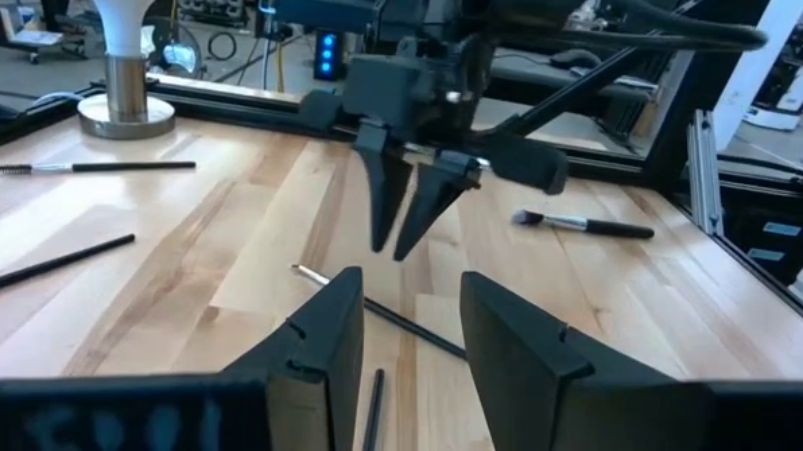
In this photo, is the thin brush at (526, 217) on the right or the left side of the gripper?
Right.
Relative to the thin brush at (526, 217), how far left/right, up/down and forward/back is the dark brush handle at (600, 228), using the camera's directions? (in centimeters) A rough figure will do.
8 cm to the right, 1 cm down and 0 cm forward.
